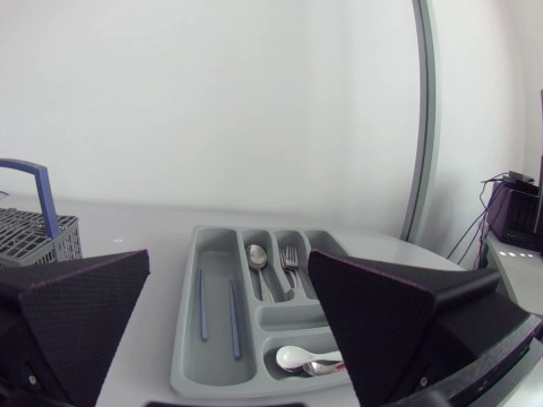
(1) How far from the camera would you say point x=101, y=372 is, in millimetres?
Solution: The camera is 59 mm from point x=101, y=372.
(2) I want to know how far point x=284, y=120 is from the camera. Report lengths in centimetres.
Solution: I'd estimate 76.8 cm.
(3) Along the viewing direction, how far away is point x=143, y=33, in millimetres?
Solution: 605 mm, roughly.
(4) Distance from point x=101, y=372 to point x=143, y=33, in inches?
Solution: My estimate is 34.5 in.
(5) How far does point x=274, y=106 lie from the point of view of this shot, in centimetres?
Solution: 75.0 cm, roughly.
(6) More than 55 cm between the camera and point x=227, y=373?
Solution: no
